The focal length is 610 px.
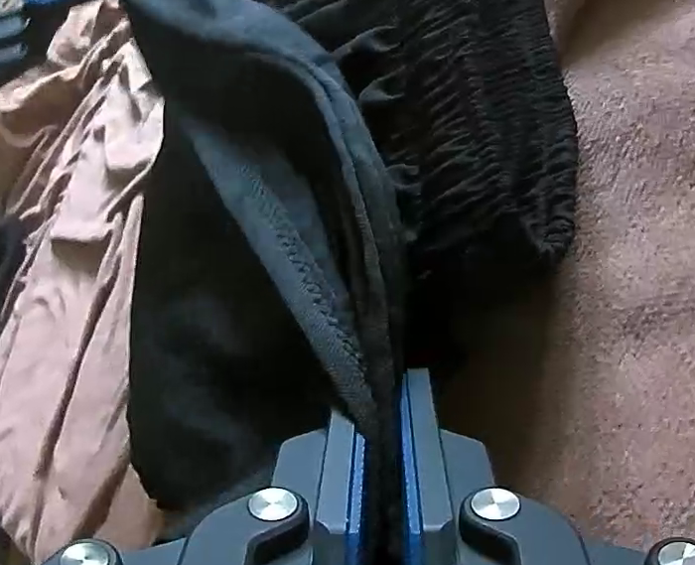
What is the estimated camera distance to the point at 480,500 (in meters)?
0.084

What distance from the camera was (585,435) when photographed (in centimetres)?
12.7

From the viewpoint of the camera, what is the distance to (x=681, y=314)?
0.388ft

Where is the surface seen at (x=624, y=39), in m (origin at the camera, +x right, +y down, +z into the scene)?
(0.075, -0.066, 0.149)

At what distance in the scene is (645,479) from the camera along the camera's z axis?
113 mm

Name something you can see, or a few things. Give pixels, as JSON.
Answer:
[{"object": "black pants", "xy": [287, 177]}]

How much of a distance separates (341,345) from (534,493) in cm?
6.0

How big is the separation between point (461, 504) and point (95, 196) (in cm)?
47.0

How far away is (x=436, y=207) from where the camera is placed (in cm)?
13.4

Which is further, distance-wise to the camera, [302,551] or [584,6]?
[584,6]

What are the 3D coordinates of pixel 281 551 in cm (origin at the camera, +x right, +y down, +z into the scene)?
(-0.9, 3.7, 8.0)

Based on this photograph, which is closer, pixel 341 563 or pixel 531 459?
pixel 341 563

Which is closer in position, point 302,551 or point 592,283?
point 302,551

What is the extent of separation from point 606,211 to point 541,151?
22 millimetres

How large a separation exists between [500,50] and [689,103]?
0.164ft

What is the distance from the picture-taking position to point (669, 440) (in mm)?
112

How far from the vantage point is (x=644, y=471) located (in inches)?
4.47

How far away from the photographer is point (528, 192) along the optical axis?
135mm
